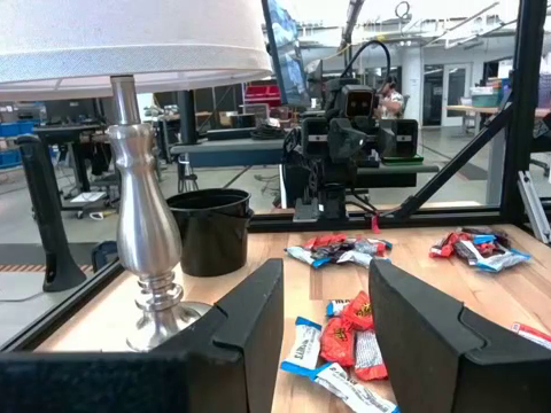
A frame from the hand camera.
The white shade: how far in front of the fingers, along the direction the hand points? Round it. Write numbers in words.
Five inches.
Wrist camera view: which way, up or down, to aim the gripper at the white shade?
Up.
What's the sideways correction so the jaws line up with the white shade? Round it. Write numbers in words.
Left by six inches.
